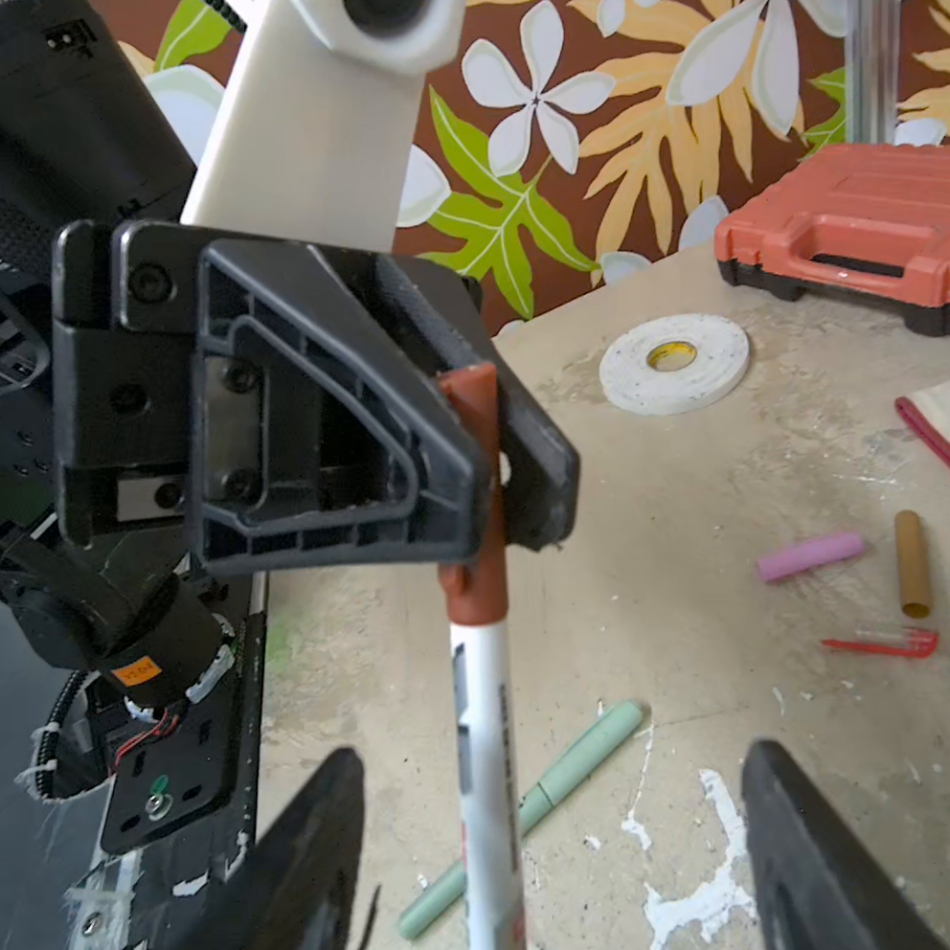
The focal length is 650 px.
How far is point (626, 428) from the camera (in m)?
0.496
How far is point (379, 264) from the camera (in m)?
0.148
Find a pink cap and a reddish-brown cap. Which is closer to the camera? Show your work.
Pink cap: at (810, 558), depth ~ 35.2 cm
Reddish-brown cap: at (475, 601), depth ~ 10.5 cm
Depths: 10.5 < 35.2
Closer: reddish-brown cap
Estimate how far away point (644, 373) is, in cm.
52.9
